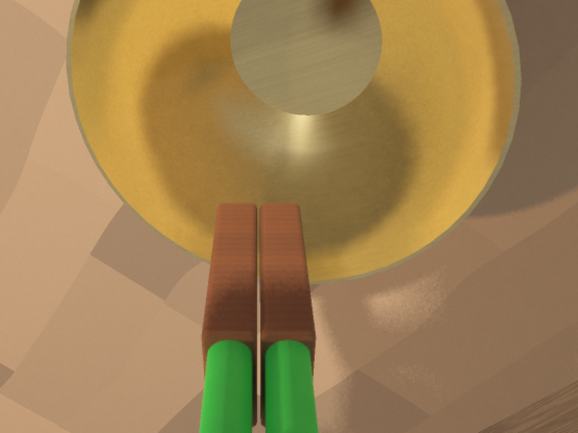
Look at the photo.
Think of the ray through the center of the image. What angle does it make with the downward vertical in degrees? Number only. 36
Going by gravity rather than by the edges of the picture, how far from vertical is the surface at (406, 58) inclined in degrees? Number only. 49
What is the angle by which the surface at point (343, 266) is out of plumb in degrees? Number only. 2
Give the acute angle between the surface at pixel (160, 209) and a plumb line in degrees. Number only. 4
